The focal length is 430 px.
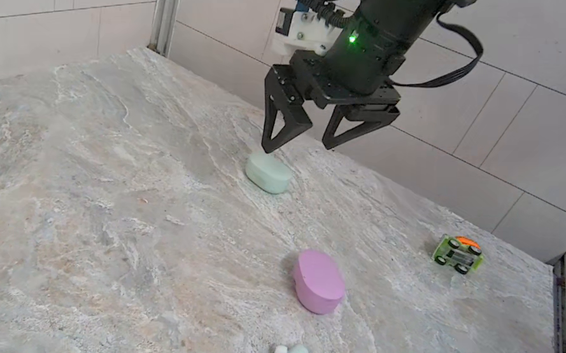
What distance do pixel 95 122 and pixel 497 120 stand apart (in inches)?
21.55

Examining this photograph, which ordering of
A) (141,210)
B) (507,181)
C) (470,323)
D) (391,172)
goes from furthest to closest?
(391,172), (507,181), (470,323), (141,210)

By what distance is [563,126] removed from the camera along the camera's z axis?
0.652 meters

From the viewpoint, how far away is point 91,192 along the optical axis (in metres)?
0.423

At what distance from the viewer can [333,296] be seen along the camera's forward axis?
0.407 metres

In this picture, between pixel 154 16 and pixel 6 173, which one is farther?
pixel 154 16

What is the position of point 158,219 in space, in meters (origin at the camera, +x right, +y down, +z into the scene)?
(-0.133, 0.043, 0.433)

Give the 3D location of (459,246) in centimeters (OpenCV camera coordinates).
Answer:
(19.0, 7.6, 55.5)

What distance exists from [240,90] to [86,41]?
0.298 metres

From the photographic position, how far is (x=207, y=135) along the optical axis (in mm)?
603

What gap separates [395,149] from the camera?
0.746 m

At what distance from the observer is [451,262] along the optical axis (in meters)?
0.561

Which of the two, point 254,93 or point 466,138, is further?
point 254,93

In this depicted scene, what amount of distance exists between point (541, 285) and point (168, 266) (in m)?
0.458

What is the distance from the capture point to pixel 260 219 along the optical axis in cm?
49.6

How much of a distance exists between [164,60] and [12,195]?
0.457 meters

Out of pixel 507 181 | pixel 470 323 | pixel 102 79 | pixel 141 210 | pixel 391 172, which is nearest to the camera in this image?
pixel 141 210

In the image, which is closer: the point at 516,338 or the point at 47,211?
the point at 47,211

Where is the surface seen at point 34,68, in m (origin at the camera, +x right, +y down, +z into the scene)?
(-0.398, -0.164, 0.612)

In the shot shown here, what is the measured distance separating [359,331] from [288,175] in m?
0.197

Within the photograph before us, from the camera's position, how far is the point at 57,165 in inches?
17.24

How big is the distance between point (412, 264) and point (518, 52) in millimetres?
302

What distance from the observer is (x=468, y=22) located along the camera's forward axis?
25.69 inches
